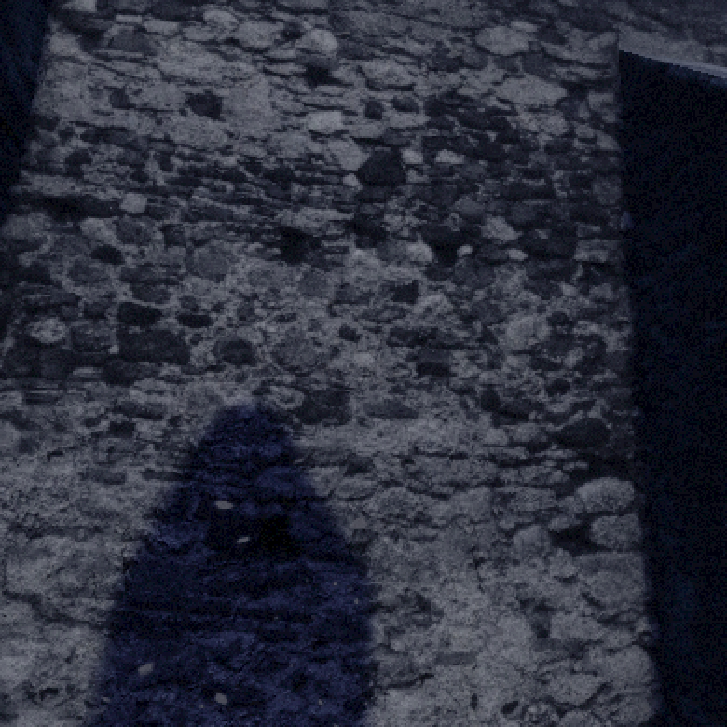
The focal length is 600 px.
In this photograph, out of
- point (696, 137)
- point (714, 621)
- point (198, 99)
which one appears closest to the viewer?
point (714, 621)

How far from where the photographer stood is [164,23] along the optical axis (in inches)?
144

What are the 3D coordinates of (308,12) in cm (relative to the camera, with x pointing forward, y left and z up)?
(377, 34, 225)

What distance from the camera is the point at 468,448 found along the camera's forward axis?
132 inches

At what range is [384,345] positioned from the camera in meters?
3.41

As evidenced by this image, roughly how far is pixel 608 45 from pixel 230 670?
4510 millimetres

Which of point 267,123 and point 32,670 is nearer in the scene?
point 32,670

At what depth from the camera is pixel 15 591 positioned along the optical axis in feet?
9.83

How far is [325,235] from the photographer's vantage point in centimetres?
350

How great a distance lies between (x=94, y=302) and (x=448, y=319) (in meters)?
1.94

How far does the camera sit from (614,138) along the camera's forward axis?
385cm

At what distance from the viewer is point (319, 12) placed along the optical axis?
378 centimetres

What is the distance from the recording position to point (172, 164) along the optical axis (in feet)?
11.4

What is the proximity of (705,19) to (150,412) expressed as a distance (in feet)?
15.3

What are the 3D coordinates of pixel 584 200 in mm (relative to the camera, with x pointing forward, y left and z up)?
(3732, -1437, 1061)

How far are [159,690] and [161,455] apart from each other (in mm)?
1103

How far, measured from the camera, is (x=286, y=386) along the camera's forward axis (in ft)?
10.9

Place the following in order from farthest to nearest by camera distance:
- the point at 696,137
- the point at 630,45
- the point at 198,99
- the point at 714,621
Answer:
the point at 630,45, the point at 198,99, the point at 696,137, the point at 714,621

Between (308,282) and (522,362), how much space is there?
1.34 metres

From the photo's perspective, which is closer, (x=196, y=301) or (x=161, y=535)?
(x=161, y=535)

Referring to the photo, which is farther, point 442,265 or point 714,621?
point 442,265

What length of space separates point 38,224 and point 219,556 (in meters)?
2.02

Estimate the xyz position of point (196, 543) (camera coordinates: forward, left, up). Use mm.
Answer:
(3113, 829, -900)
